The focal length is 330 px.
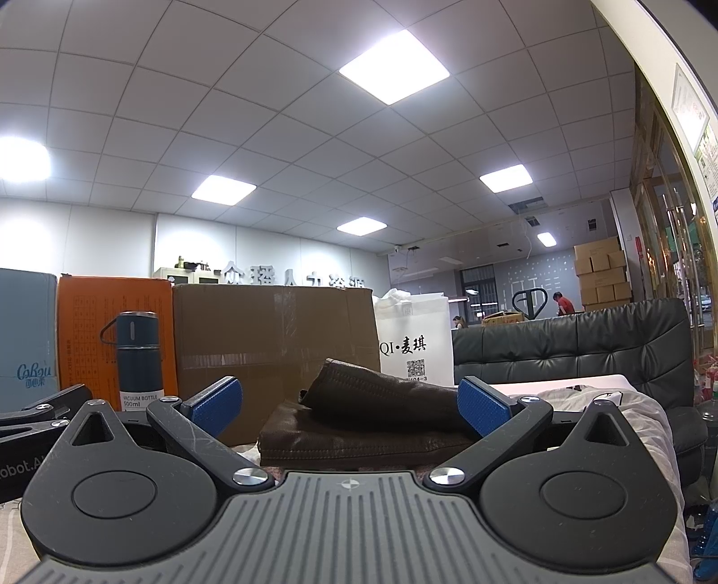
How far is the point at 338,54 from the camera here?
1.711 m

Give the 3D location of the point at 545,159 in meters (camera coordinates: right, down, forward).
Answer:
(2.145, -1.516, 2.974)

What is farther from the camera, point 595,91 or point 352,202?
point 352,202

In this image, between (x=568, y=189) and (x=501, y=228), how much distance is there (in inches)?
59.10

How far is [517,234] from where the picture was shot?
5.125 meters

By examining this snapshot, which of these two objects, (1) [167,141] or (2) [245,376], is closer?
(2) [245,376]

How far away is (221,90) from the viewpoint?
1900 mm

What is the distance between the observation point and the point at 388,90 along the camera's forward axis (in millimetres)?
2038

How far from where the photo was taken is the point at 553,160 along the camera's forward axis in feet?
9.728

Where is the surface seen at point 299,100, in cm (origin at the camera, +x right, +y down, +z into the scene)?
(-36.1, -145.7, 214.9)

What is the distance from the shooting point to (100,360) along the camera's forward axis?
1.296ft

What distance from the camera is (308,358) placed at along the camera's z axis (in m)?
0.618

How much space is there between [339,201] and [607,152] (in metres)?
3.311

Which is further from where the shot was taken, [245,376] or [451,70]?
[451,70]

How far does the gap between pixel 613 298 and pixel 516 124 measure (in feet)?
6.841

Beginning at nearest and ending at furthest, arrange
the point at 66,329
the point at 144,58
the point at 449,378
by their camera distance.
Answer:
the point at 66,329
the point at 449,378
the point at 144,58

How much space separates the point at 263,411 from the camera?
0.553 m

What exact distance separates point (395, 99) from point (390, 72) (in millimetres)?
304

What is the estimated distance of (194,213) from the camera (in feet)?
12.618

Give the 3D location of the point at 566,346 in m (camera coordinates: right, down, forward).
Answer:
(1.066, 0.232, 1.379)

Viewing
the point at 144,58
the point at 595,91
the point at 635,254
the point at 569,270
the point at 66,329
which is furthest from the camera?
the point at 569,270

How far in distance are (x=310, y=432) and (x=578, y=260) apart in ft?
12.934

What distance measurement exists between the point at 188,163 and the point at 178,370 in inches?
116.33
